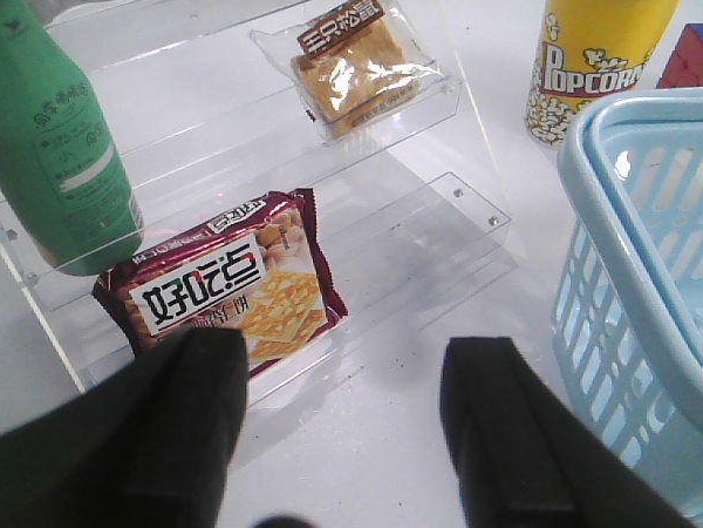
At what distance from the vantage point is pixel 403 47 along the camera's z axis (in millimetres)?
413

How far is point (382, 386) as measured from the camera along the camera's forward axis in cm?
43.1

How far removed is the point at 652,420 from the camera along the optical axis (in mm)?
294

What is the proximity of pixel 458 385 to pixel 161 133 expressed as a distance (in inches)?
23.30

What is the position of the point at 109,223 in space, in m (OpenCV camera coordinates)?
(-0.145, -0.024, 0.346)

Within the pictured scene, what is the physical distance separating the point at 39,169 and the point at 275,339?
0.185 metres

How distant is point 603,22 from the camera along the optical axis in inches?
18.83

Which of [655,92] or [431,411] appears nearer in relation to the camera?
[655,92]

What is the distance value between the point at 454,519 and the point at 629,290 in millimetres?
197

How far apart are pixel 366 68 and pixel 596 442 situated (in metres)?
0.365

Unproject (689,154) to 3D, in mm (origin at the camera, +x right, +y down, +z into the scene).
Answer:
(217, -70, 368)

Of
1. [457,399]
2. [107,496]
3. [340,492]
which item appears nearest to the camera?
[107,496]

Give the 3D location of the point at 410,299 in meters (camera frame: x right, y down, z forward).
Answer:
(0.049, 0.030, 0.480)

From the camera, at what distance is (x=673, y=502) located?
0.295 meters

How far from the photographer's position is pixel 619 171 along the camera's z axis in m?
0.371

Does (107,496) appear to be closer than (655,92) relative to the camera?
Yes

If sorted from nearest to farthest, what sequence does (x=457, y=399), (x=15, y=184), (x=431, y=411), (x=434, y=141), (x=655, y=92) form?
(x=457, y=399)
(x=15, y=184)
(x=655, y=92)
(x=431, y=411)
(x=434, y=141)

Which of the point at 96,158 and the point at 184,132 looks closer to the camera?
the point at 96,158

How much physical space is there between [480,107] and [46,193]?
0.480 metres

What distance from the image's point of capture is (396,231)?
52.9 cm

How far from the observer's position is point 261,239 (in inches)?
14.31

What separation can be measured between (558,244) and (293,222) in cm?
26.6

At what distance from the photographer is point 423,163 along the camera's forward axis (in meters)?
0.588
